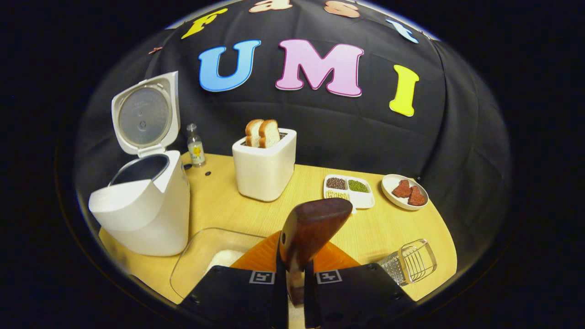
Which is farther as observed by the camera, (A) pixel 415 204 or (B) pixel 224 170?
(B) pixel 224 170

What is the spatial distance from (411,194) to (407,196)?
0.70 inches

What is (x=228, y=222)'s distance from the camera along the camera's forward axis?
0.965 feet

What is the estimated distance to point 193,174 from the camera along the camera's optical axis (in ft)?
1.50

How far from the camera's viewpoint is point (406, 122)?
51.3 cm

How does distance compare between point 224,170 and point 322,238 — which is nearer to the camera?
point 322,238

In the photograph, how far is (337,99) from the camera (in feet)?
1.69

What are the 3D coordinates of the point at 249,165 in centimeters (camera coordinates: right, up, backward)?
(-9.8, 0.9, -31.7)

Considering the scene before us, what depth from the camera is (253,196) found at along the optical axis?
37.0cm

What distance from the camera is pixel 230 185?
1.386 feet

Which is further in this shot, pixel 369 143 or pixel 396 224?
pixel 369 143

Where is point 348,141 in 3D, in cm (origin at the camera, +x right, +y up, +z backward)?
(24.3, 13.6, -60.3)

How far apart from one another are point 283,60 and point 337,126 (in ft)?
1.31

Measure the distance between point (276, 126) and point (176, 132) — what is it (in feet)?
0.90

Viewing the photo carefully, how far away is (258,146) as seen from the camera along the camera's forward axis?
1.100ft

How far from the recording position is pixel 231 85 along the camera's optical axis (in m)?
0.50

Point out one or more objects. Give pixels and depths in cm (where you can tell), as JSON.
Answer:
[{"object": "cooker", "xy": [146, 210]}, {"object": "wooden spoon", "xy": [313, 225], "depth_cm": 6.3}, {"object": "white toaster", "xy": [265, 171], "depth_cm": 32.2}, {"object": "chopstick holder", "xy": [411, 262]}, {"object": "small bottle", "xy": [195, 146], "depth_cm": 45.8}, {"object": "rice box", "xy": [206, 253], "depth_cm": 20.6}]

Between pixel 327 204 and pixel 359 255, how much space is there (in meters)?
0.26
